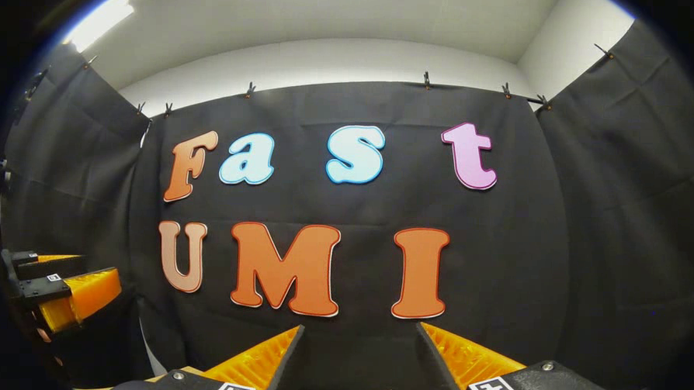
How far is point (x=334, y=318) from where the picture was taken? Around 0.629 m.
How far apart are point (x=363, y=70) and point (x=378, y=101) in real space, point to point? Around 1.078 m.
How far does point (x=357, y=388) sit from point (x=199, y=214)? Around 0.853 m.
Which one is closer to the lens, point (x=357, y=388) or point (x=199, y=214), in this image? Point (x=357, y=388).
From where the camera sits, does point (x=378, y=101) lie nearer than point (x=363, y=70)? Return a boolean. True
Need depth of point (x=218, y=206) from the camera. Around 0.785 m.
